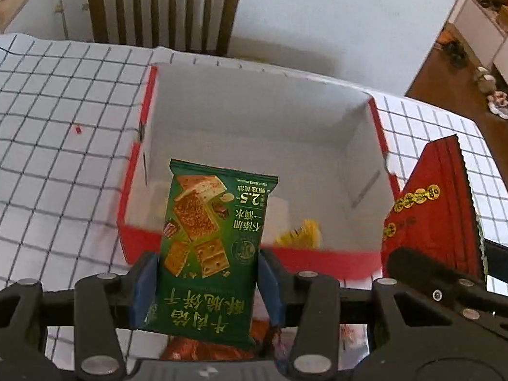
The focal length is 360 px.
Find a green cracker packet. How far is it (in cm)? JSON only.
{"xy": [214, 215], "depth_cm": 15.0}
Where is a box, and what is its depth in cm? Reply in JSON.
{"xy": [313, 134], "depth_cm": 48.7}
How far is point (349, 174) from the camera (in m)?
0.473
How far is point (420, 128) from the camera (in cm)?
56.0
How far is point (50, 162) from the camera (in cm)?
44.5
